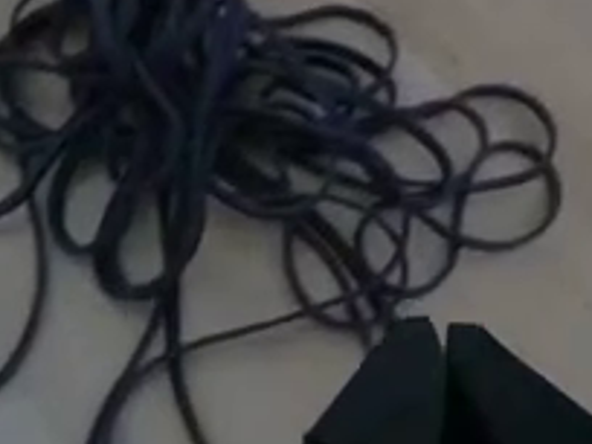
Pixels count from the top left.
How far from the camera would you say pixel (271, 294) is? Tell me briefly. Approximately 21.6 cm.
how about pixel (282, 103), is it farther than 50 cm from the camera Nope.
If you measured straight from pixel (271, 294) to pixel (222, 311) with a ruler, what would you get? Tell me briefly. It comes to 1.2 cm.
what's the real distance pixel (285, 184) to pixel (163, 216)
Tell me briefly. Roughly 2.9 cm in a straight line.
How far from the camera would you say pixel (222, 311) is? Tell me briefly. It's about 21.4 cm away.
